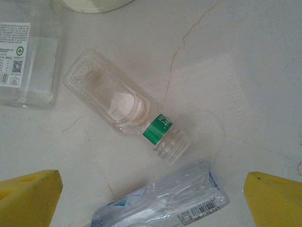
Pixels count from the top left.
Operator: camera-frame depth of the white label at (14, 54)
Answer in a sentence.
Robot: The distance from the camera to the white label at (14, 54) is 0.235 m.
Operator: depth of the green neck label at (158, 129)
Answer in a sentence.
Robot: The distance from the camera to the green neck label at (158, 129) is 0.203 m.
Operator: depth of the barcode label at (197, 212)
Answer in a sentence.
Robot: The distance from the camera to the barcode label at (197, 212) is 0.187 m.
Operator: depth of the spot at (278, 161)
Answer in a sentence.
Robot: The distance from the camera to the spot at (278, 161) is 0.221 m.
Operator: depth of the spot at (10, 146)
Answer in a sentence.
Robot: The distance from the camera to the spot at (10, 146) is 0.289 m.
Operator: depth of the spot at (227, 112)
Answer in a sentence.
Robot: The distance from the camera to the spot at (227, 112) is 0.234 m.
